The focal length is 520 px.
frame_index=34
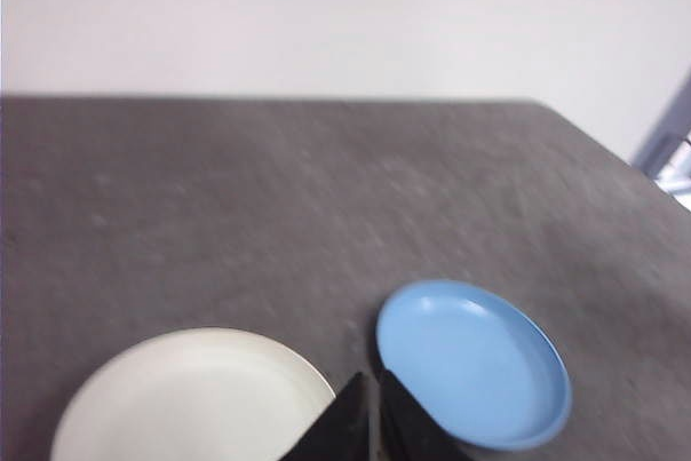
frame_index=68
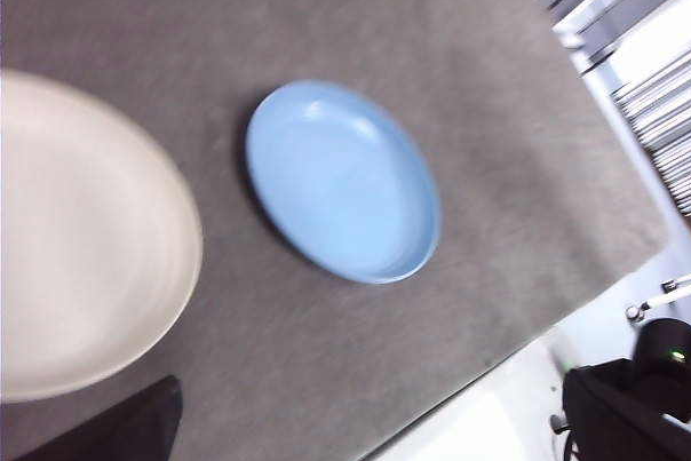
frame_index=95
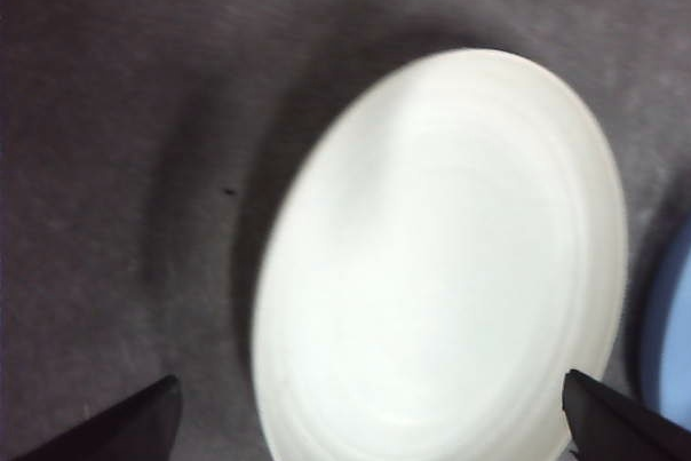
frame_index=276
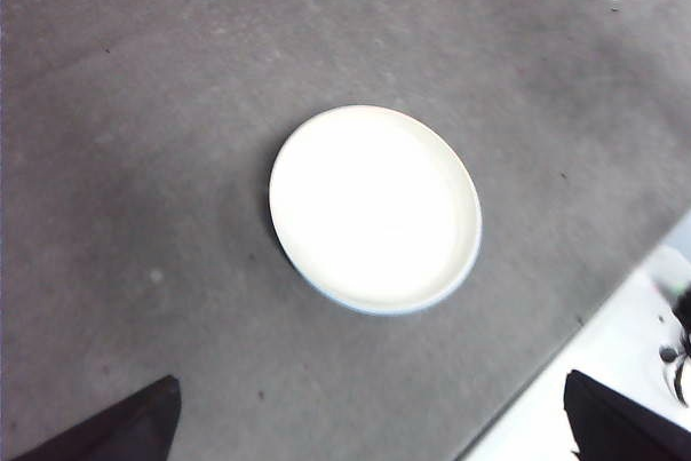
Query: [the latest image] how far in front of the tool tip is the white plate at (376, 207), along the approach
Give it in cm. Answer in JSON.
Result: {"estimate_cm": 38.7}
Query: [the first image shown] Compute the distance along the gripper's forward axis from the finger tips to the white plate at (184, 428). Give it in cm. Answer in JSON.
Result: {"estimate_cm": 22.8}
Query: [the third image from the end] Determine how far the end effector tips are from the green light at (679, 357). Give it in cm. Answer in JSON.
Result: {"estimate_cm": 44.3}
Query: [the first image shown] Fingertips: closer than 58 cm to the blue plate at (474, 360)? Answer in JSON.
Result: {"estimate": true}
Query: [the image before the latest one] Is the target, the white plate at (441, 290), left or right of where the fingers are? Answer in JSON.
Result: {"estimate": "right"}
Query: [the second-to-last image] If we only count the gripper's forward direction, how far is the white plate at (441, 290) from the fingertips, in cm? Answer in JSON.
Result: {"estimate_cm": 11.0}
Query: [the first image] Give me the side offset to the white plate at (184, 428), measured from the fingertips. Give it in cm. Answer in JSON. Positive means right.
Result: {"right_cm": -14.9}
